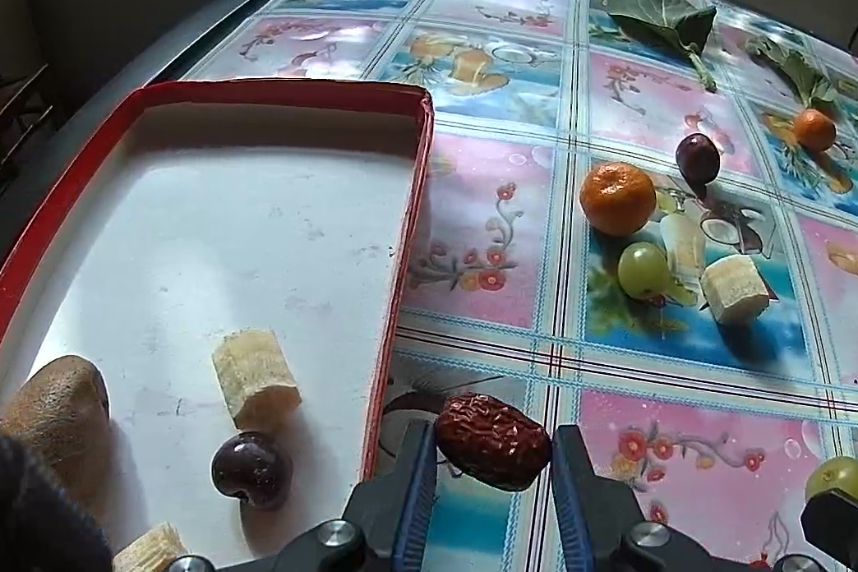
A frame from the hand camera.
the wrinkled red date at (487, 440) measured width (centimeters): 2.0
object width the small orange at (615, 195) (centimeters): 3.7
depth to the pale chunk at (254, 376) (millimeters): 154
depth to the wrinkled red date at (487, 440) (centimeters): 11.5
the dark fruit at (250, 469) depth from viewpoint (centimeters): 13.9
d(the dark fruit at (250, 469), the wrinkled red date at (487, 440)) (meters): 0.081
